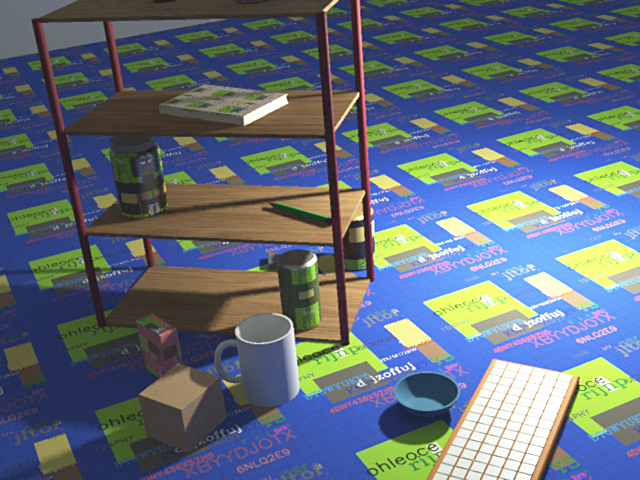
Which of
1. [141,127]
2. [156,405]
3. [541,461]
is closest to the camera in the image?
[541,461]

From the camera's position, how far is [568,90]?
2531 mm

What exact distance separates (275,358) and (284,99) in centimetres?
42.6

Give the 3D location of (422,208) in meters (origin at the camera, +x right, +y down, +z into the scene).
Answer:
(0.217, -0.067, 1.888)

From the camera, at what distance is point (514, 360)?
53.68 inches

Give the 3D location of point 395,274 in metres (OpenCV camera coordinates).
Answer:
(0.139, 0.063, 1.637)

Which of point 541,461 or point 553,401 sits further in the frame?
point 553,401

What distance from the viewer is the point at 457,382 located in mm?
1324

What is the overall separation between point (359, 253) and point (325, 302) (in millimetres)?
137

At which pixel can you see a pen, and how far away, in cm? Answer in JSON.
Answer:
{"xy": [301, 212], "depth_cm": 145.5}

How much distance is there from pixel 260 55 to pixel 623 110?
1.330 meters

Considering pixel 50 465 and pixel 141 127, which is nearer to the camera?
pixel 50 465

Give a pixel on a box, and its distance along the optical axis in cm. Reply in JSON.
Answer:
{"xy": [158, 345], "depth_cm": 134.9}

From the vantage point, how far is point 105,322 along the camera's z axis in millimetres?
1546

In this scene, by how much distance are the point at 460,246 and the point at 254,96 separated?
53.1 centimetres

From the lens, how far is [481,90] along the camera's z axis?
2.592 meters

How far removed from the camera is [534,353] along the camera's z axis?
1376 mm

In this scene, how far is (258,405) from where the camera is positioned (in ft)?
4.293

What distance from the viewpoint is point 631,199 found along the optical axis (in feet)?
6.066
